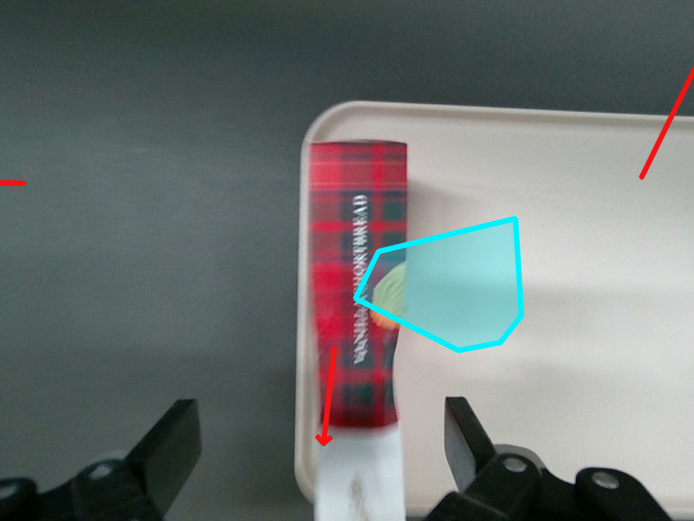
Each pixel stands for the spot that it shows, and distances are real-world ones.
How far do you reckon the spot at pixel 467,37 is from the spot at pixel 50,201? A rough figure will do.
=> About 0.29 metres
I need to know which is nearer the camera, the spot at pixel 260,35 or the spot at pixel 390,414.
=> The spot at pixel 390,414
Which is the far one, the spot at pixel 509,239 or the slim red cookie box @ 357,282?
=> The spot at pixel 509,239
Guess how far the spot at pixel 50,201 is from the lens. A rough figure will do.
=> About 0.28 metres
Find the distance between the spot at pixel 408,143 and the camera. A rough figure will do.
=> About 0.28 metres
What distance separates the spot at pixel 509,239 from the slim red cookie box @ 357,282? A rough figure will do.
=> About 0.15 metres
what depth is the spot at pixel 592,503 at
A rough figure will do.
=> About 0.09 metres
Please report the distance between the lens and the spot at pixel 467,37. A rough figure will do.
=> About 0.27 metres
